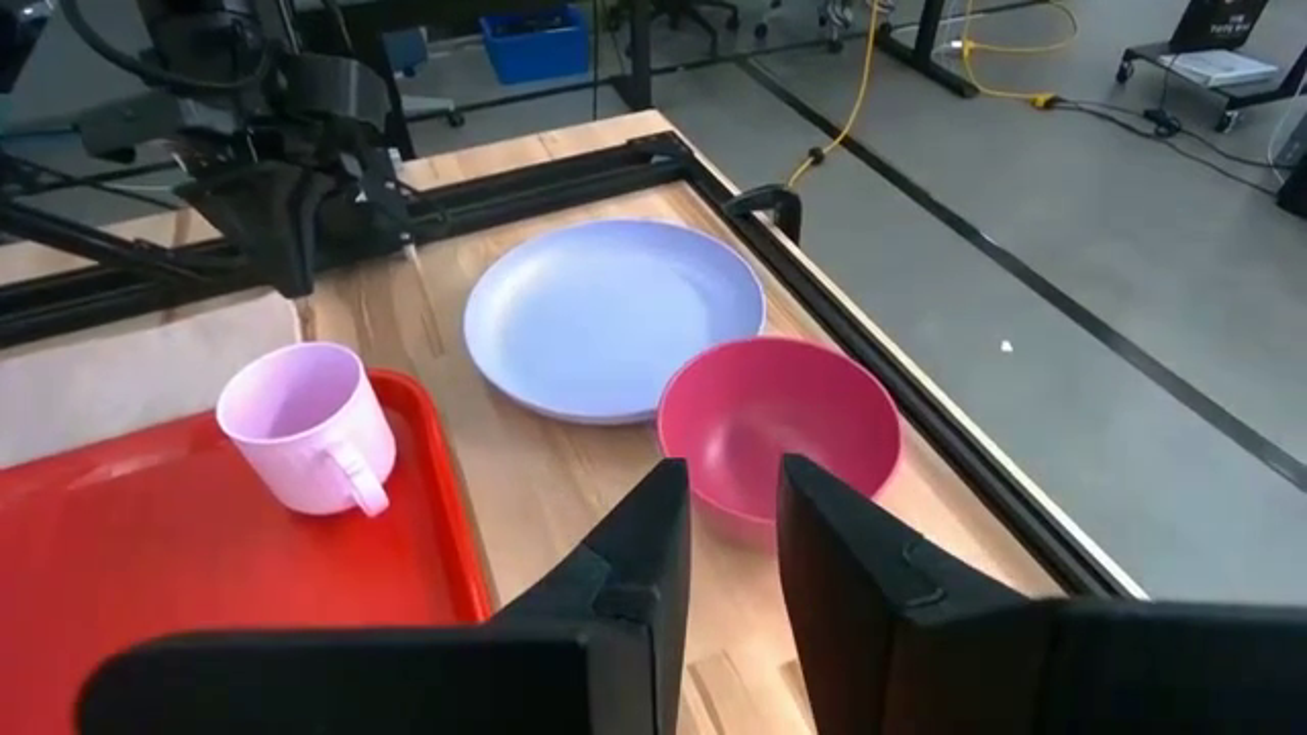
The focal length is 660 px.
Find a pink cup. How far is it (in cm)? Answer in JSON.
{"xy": [301, 460], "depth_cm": 40.0}
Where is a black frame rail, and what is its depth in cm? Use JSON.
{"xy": [66, 303], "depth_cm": 60.3}
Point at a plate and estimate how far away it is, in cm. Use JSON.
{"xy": [619, 295], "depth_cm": 61.9}
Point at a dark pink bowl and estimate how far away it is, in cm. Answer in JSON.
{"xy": [768, 397], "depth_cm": 46.8}
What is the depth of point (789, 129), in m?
2.858
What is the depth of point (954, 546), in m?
0.430
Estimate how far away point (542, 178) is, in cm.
75.1
